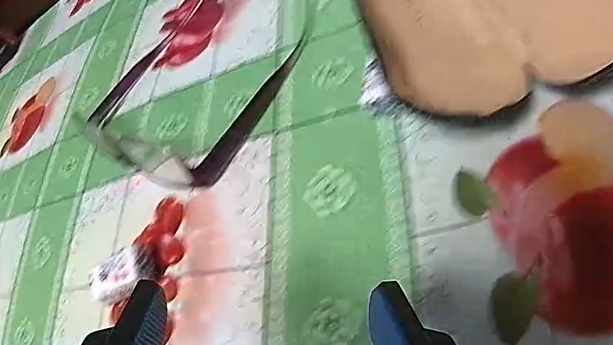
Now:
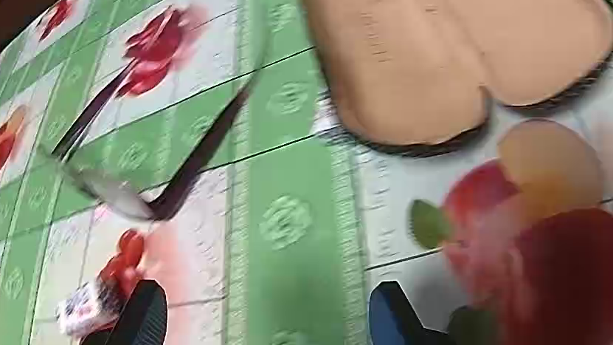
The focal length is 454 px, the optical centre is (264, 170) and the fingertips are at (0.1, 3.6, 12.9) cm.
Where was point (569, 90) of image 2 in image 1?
[606, 72]
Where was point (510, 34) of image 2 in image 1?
[550, 17]
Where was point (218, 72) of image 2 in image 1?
[260, 46]
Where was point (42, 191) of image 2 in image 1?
[73, 161]
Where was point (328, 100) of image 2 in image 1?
[376, 70]
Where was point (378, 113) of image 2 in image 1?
[426, 84]
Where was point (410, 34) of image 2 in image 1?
[454, 13]
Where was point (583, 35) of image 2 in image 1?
out of view
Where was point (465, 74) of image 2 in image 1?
[508, 53]
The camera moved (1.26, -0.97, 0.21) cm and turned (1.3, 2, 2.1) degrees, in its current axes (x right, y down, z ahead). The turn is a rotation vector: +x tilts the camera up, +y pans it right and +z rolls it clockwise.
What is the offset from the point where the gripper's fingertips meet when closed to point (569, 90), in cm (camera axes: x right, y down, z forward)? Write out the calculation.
In image 1: (606, 72)
Lens distortion: too large to triangulate
Estimated depth ≈ 13.0 cm
Right of the camera ≈ 10.6 cm
Down from the camera ≈ -2.8 cm
From the fingertips = (right, down, depth) - fingertips = (10.6, -2.8, 13.0) - (0.1, 3.6, 12.9) = (10.5, -6.4, 0.1) cm
Would closing now pinch that exact spot? no
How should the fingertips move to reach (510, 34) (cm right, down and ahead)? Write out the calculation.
In image 1: (550, 17)
Lens distortion: too large to triangulate
Estimated depth ≈ 16.1 cm
Right of the camera ≈ 10.1 cm
Down from the camera ≈ -5.6 cm
From the fingertips = (right, down, depth) - fingertips = (10.1, -5.6, 16.1) - (0.1, 3.6, 12.9) = (10.0, -9.2, 3.2) cm
Would closing now pinch that exact spot? no
